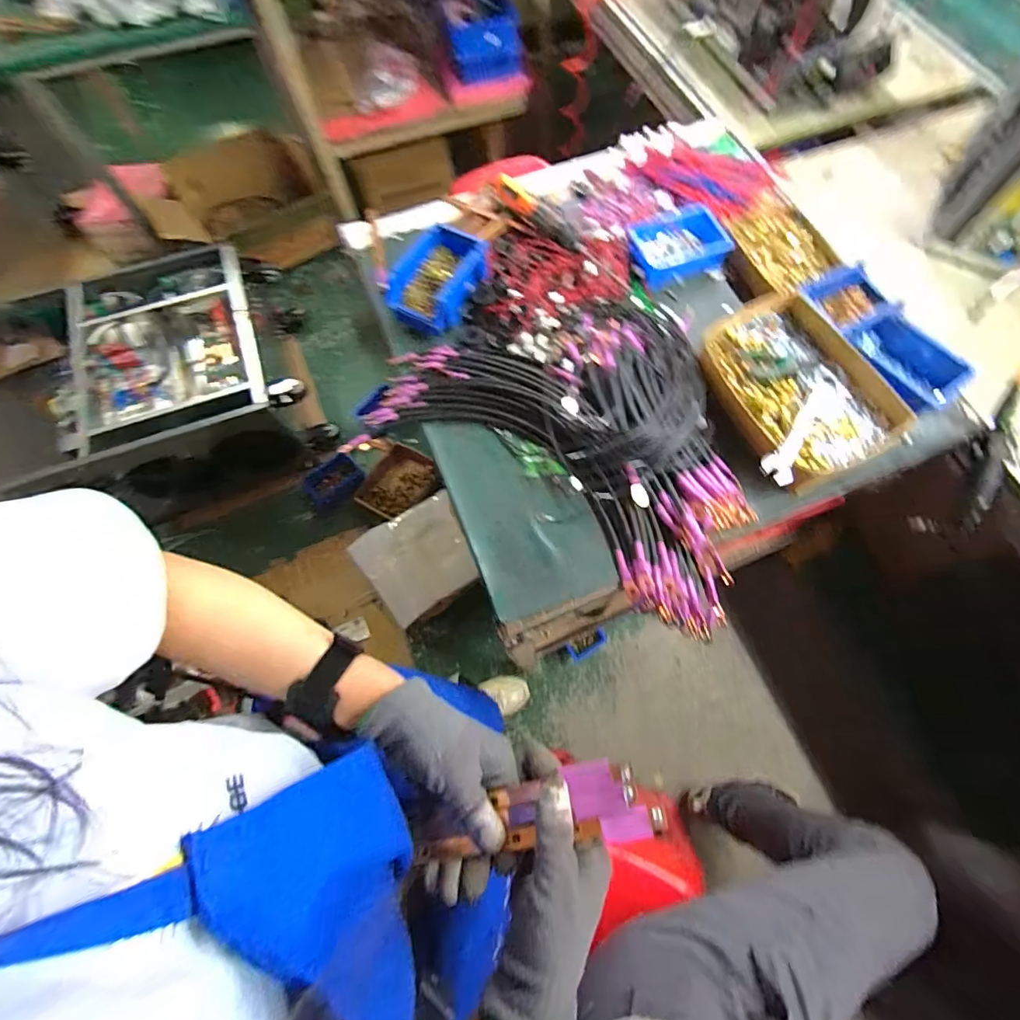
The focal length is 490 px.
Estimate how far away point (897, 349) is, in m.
0.70
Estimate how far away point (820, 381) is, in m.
0.67
